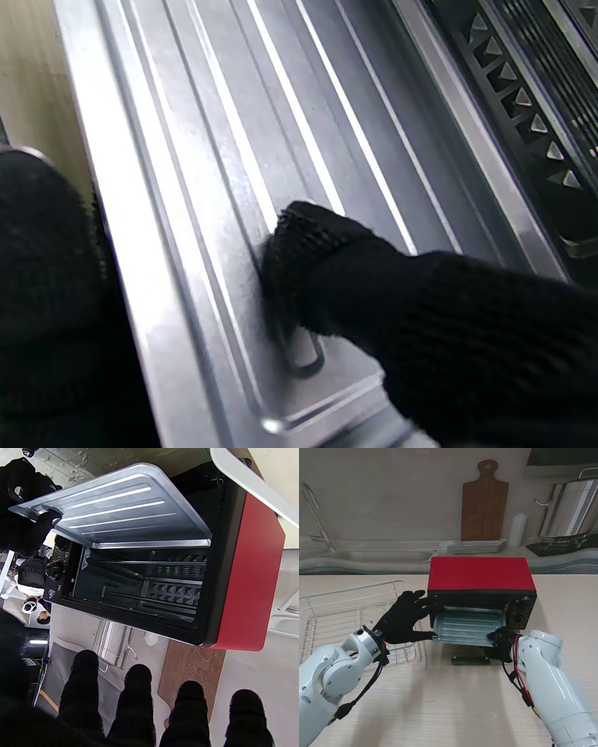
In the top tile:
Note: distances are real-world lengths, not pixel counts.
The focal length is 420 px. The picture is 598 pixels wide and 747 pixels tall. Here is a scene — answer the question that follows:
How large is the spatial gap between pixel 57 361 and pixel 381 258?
63mm

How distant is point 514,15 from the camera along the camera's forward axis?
0.25 meters

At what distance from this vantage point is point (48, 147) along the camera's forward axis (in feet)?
0.49

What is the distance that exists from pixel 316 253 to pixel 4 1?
161 millimetres

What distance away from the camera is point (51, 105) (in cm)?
15.6

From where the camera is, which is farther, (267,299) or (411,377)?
(267,299)

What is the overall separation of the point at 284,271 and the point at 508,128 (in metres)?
0.21

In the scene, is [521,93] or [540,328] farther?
[521,93]

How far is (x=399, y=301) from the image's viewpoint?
74 millimetres

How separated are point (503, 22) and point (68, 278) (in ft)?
0.91

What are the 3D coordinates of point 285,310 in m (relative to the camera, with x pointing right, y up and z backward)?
(-0.004, -0.022, -0.109)

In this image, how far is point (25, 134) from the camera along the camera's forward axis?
14.6cm

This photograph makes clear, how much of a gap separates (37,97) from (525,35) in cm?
25.9

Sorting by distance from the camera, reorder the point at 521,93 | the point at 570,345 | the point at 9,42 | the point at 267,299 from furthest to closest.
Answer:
the point at 521,93 → the point at 9,42 → the point at 267,299 → the point at 570,345

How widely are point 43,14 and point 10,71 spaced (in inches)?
1.32

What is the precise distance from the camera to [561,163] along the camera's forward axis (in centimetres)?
24.0

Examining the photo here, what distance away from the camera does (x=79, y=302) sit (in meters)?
0.08

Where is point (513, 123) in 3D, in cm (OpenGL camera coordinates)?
(12.9, 6.1, -25.0)

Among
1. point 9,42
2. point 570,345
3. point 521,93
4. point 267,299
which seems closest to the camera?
point 570,345

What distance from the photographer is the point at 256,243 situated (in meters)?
0.11

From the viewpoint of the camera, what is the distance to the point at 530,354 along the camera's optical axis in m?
0.06

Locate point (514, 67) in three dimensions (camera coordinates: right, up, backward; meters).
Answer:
(0.130, 0.095, -0.251)

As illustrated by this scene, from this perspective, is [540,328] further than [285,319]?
No
